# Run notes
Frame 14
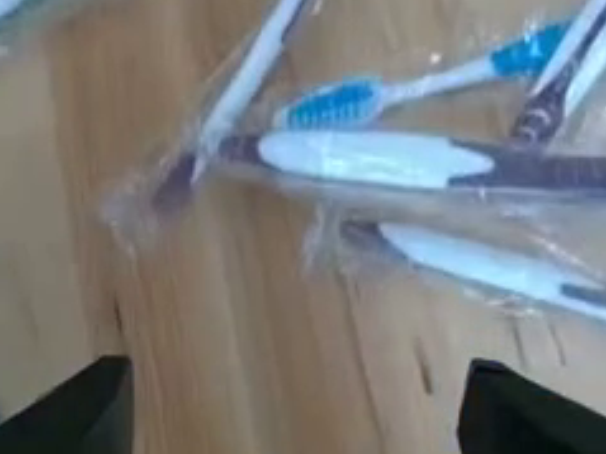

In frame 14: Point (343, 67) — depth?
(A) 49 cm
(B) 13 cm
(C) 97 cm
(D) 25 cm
D
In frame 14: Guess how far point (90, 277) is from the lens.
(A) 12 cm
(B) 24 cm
B
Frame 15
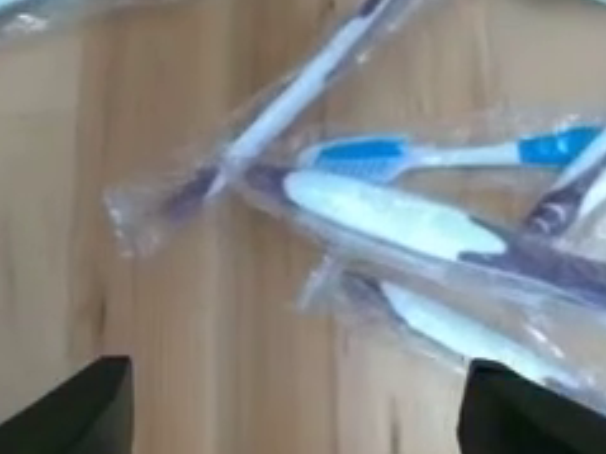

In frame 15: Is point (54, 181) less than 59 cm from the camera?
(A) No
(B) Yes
B
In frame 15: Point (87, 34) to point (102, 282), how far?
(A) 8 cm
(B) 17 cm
A
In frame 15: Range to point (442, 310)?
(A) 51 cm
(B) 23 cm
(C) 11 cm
B
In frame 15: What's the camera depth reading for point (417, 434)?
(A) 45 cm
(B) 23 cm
B
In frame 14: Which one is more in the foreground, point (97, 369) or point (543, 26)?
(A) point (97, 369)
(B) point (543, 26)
A
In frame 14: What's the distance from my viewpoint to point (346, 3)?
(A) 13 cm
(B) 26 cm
B
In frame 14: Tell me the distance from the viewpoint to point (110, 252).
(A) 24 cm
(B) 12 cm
A
